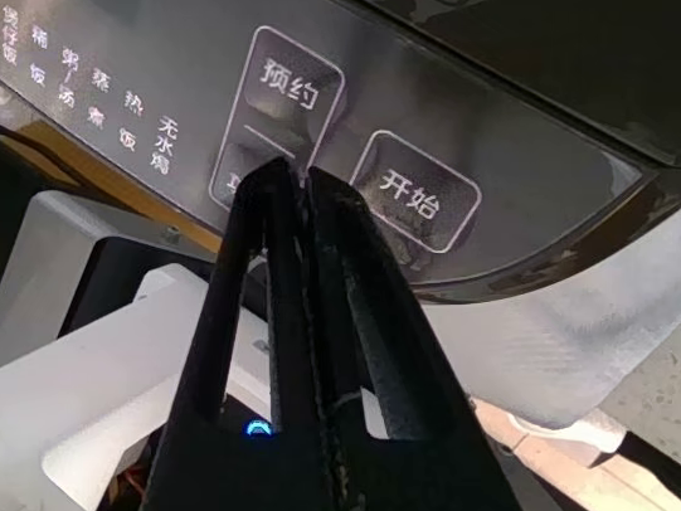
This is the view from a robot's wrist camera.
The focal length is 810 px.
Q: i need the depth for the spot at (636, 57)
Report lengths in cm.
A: 11.7 cm
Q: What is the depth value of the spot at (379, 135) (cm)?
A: 14.1 cm
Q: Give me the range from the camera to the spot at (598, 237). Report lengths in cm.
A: 13.7 cm
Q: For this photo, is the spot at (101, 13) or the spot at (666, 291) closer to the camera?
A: the spot at (101, 13)
